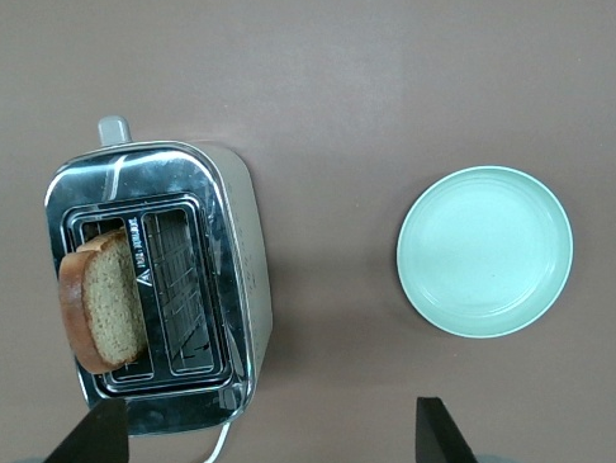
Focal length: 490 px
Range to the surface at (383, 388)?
around 606 millimetres

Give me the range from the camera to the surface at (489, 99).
around 550 millimetres

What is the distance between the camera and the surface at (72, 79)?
around 555 millimetres

